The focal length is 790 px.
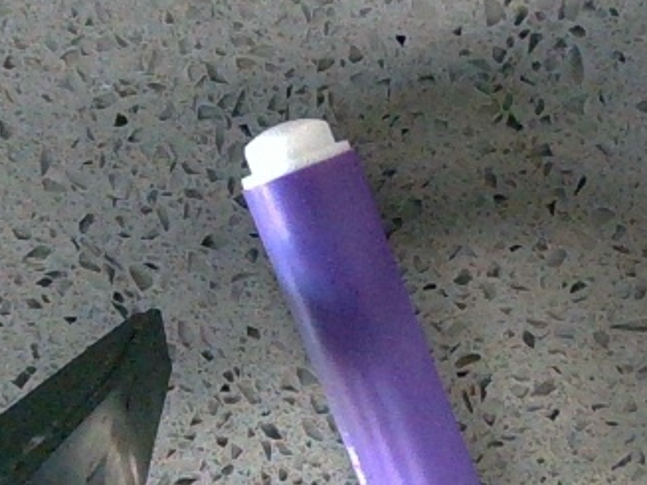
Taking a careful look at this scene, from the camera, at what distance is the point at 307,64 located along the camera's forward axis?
109 mm

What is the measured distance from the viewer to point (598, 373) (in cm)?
10.9

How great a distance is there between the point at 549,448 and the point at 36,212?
3.14 inches

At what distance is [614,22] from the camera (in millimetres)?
103

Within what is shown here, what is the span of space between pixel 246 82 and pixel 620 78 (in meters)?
0.05

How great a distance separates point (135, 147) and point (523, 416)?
0.218ft

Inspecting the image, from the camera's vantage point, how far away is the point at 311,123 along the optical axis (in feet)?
0.33

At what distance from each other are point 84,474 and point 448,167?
0.06 m

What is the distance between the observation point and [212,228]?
0.11 meters

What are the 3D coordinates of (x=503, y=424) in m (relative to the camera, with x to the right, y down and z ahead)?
(0.026, 0.026, 0.112)

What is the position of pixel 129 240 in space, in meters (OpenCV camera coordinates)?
(-0.027, 0.000, 0.115)

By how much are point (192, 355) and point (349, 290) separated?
2.9 cm

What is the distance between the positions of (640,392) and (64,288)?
0.08 meters

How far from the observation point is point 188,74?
111 mm

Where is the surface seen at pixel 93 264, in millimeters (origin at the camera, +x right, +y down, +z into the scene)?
(-32, 3, 116)

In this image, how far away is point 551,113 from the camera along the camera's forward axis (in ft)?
0.35

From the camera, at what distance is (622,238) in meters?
0.11

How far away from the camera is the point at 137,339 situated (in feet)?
0.32
